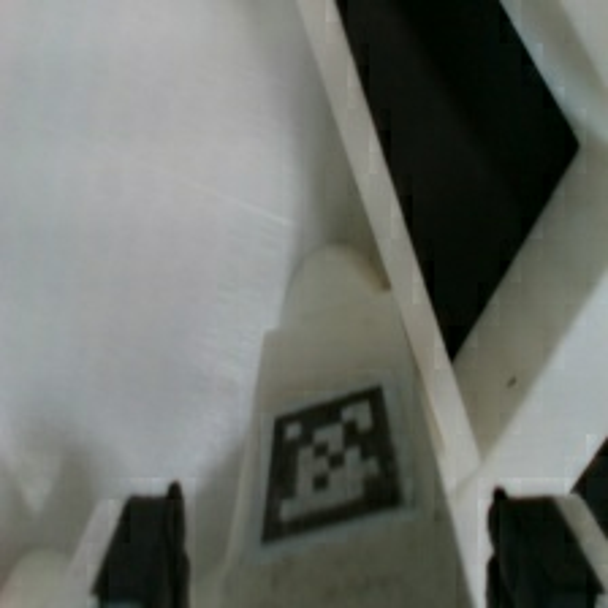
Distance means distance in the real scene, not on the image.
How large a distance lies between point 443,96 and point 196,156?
0.231 feet

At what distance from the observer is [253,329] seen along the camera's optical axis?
5.28 inches

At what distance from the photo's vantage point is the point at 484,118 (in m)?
0.120

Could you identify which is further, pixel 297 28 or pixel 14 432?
pixel 14 432

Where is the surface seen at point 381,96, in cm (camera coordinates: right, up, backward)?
(2.0, 3.2, -11.9)

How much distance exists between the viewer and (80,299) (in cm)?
13.3

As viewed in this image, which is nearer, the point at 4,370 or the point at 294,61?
the point at 294,61

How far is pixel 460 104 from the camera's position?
11.9 centimetres

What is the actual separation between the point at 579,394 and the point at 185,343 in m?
0.112

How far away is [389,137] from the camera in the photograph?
12.2cm

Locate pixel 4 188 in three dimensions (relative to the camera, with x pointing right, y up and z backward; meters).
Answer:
(-0.090, 0.018, -0.127)

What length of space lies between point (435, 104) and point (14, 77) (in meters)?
0.118

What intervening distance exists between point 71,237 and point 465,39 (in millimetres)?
118

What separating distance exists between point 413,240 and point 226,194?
0.183 ft

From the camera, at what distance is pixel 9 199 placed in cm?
12.7

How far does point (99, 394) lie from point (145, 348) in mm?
19

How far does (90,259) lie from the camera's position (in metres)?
0.131

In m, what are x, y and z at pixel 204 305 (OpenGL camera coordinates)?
(-0.032, -0.001, -0.133)

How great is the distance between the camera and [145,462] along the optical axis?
0.471ft

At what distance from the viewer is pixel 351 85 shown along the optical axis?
115mm
